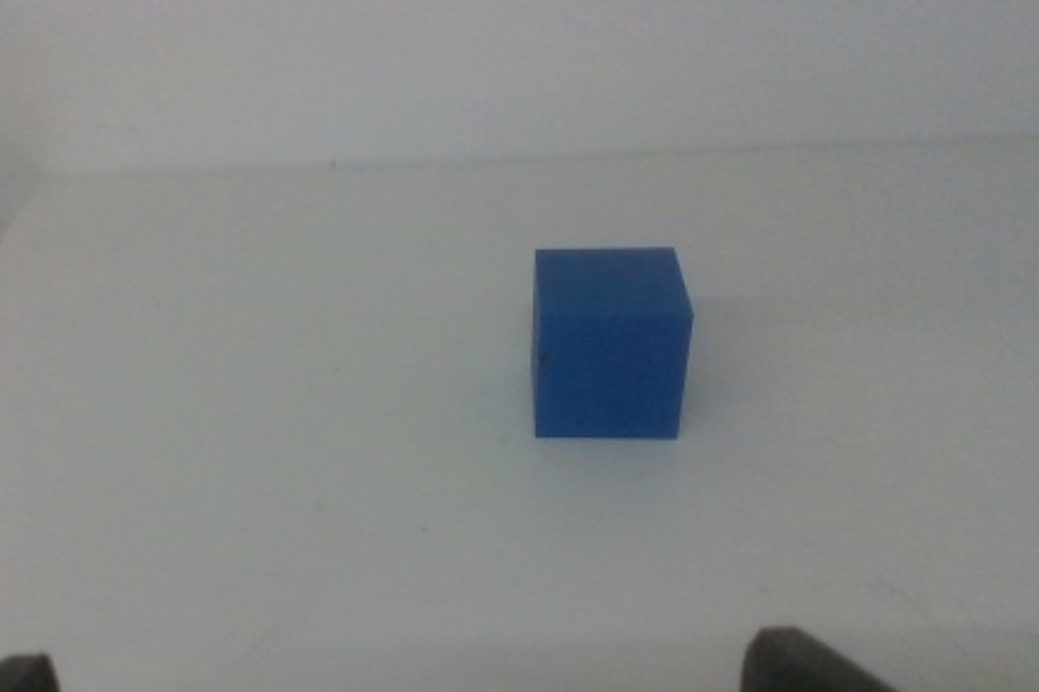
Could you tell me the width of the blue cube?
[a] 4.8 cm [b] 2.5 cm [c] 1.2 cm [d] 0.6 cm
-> [a]
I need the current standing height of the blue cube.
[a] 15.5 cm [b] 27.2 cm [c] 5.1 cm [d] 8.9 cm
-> [c]
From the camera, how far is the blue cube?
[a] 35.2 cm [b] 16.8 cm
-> [a]
